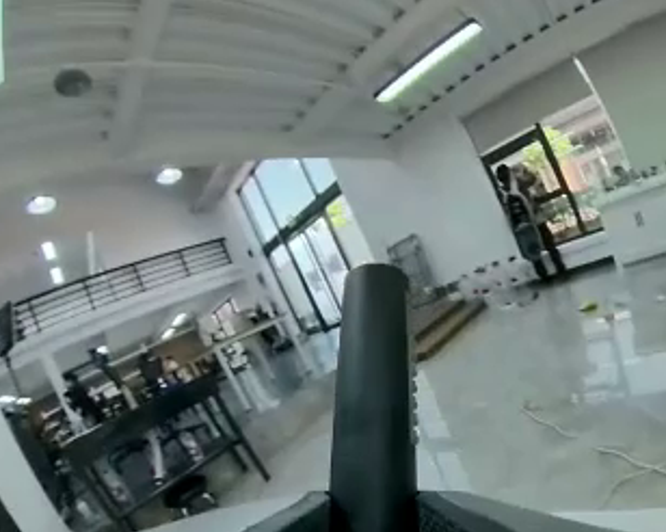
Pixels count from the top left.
Query: Does the point at (483,282) fall at a range of less than 820 cm from the camera?
Result: Yes.
Query: How far back from the lens is the point at (524,182)?
Result: 412 cm.
Query: Taking depth into account, what's the distance between the point at (238,57) and the point at (524,182)?
Result: 375 cm.
Query: How far apart, point to point, are the point at (323,221) and the point at (431,446)?
Result: 416 cm.
